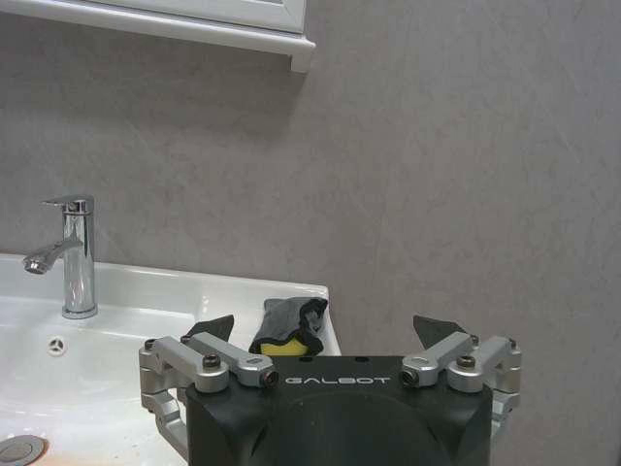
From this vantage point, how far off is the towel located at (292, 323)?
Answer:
About 53.5 cm.
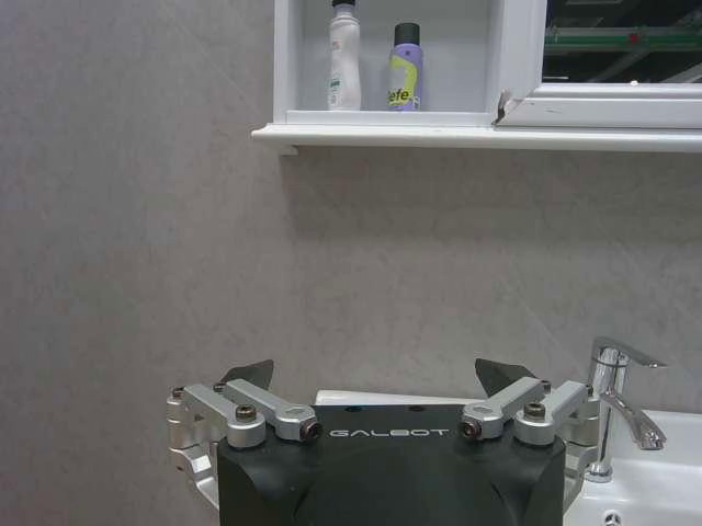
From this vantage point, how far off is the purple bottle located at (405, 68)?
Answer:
About 54.5 cm.
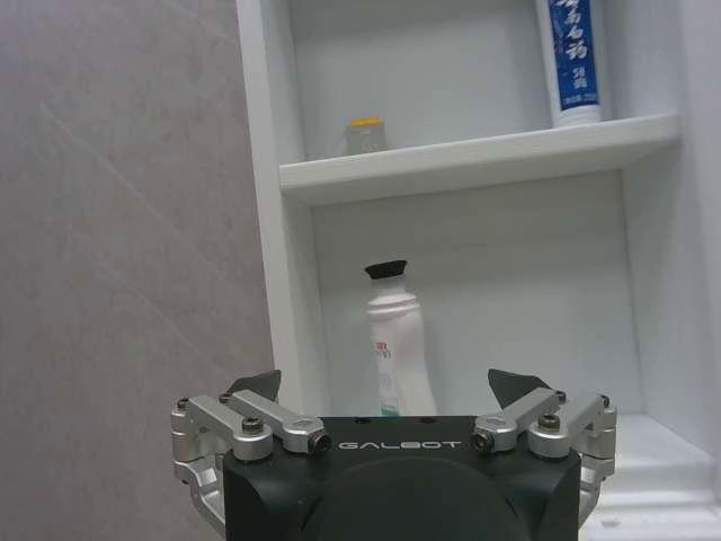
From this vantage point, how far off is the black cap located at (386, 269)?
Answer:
About 33.3 cm.
